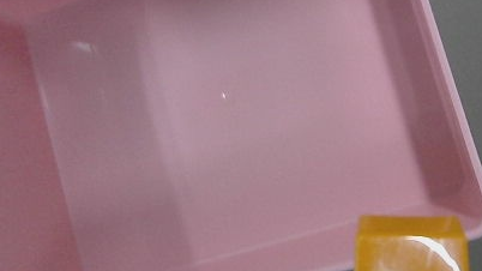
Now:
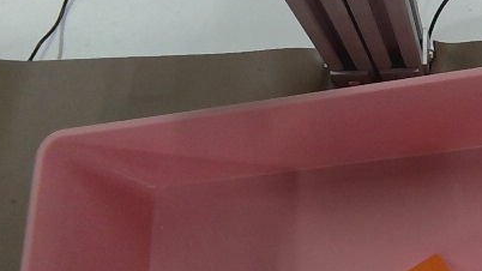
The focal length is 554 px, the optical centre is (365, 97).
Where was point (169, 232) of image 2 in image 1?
[45, 53]
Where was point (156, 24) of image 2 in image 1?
out of view
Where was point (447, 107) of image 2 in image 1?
out of view
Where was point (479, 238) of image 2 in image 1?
[292, 1]
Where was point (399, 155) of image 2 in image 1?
out of view
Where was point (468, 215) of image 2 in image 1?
out of view
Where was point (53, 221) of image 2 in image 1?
out of view
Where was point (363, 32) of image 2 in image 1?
out of view
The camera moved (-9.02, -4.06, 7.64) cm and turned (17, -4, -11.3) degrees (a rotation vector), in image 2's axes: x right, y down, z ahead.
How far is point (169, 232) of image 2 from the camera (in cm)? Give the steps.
Same point in image 1: (45, 53)
Lens distortion: small
Without the rotation = (45, 53) rotated by (-17, 4, 11.3) degrees = (92, 160)
Shift in x = 92 - 169 = -77 px
Pixels from centre = 92 - 365 = -273 px
Depth = (focal length * move right - pixels from centre * move ahead) / shift = (554 * (-9.02) - (-273) * 7.64) / (-77) = (-4997.08 - (-2085.72)) / (-77) = -2911.36 / (-77) = 37.8 cm
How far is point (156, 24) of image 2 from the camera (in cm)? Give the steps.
Same point in image 1: out of view, so can't triangulate
Depth by eye ~ 58.1 cm
